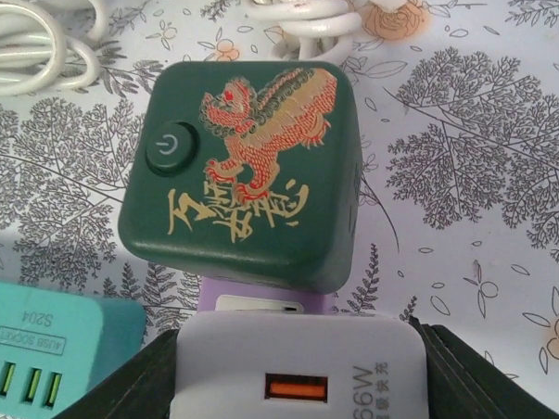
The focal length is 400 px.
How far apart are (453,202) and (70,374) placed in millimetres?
171

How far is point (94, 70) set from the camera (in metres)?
0.225

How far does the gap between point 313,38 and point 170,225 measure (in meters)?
0.123

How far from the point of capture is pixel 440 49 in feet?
0.631

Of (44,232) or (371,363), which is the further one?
(44,232)

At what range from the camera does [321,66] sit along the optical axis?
101mm

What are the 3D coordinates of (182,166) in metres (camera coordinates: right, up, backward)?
(-0.024, 0.011, -0.100)

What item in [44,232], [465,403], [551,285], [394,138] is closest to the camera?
[465,403]

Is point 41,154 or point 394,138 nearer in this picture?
point 394,138

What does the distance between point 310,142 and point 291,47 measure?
129 millimetres

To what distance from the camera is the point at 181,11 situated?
0.767 feet

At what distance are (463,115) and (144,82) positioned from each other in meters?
0.170

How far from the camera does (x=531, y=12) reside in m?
0.187

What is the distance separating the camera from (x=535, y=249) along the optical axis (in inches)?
6.27

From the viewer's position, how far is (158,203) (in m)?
0.100

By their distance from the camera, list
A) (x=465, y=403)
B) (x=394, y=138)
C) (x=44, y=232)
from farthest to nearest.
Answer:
(x=44, y=232), (x=394, y=138), (x=465, y=403)

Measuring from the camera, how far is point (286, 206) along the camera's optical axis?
0.300 feet

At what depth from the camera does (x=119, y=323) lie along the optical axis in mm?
168

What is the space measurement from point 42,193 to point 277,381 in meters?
0.196

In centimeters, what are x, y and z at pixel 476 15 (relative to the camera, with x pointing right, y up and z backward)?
(9.8, 9.7, -19.3)

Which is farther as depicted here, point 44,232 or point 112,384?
point 44,232

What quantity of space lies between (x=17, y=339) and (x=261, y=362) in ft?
0.448

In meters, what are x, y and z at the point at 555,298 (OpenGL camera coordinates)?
(0.110, -0.036, -0.153)
